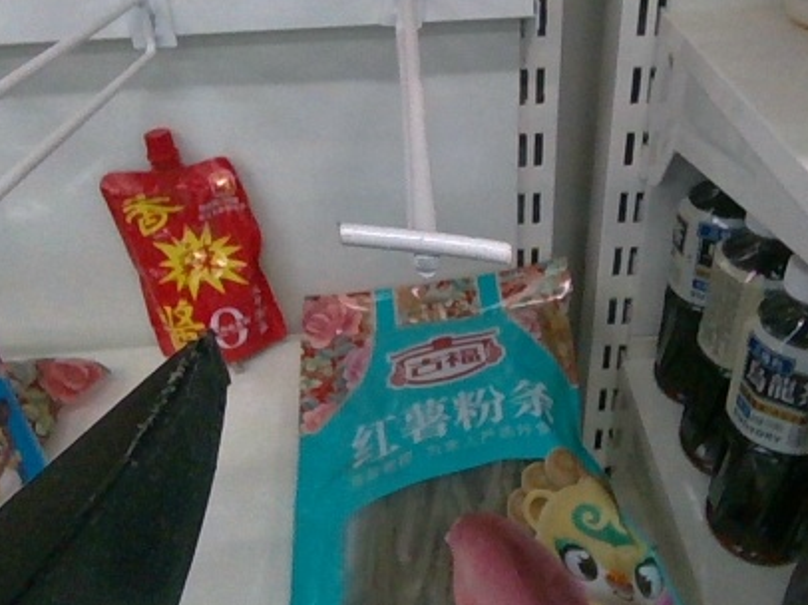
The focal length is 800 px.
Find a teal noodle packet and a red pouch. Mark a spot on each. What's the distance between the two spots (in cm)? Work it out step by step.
Teal noodle packet: pixel (460, 522), depth ≈ 40.8 cm
Red pouch: pixel (190, 231), depth ≈ 54.7 cm
Gap in the image plane ≈ 23.6 cm
Depth gap = 54.7 − 40.8 = 13.9 cm
Total distance = √(gap in the image plane² + depth gap²) = √(23.6² + 13.9²) = 27.4 cm
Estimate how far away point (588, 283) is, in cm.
65.1
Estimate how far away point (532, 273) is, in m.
0.603
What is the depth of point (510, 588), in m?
0.374
